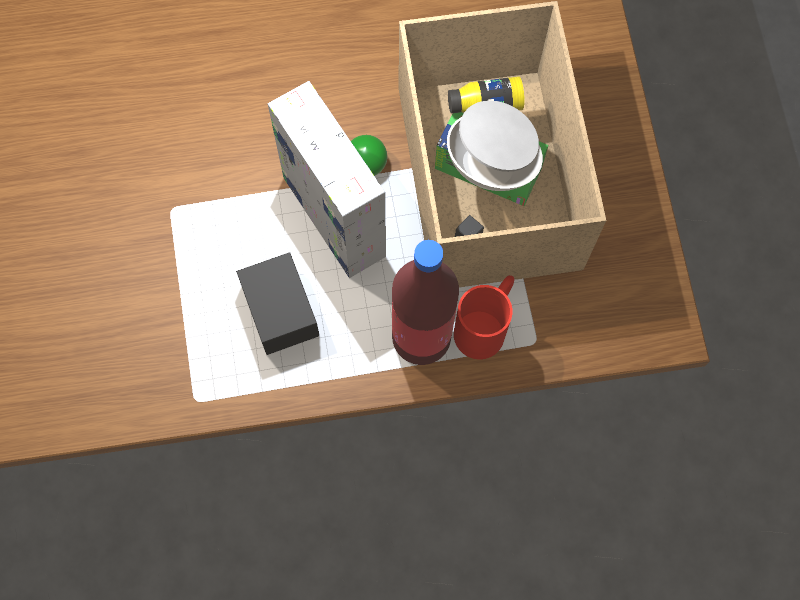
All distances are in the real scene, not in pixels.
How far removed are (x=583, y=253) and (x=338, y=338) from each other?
1.080ft

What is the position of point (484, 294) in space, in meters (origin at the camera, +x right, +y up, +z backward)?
(0.104, 0.007, -1.413)

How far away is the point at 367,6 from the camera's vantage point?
1.63 meters

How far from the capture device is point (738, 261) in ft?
7.26

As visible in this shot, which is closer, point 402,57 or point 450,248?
point 450,248

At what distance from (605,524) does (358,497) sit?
1.461ft

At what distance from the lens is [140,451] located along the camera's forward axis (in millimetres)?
2087

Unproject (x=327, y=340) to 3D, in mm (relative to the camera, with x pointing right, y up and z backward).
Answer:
(-93, -52, -1469)

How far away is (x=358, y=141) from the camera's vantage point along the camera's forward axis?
1.50 meters

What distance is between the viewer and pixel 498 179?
144.2cm

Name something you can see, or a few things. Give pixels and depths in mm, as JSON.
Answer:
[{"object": "coaster", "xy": [498, 136], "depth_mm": 1428}, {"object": "mug", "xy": [483, 318], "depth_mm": 1475}]

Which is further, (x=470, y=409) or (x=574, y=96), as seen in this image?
(x=470, y=409)

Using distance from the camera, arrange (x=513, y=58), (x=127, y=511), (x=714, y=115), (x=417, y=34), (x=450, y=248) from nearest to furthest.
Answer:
(x=450, y=248)
(x=417, y=34)
(x=513, y=58)
(x=127, y=511)
(x=714, y=115)

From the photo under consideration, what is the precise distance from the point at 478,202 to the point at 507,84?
163mm

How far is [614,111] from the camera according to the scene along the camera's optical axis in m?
1.58

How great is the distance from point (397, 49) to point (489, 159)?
289 millimetres

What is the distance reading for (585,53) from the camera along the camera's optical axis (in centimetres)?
160.4

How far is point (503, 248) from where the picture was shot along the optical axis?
137.8 cm
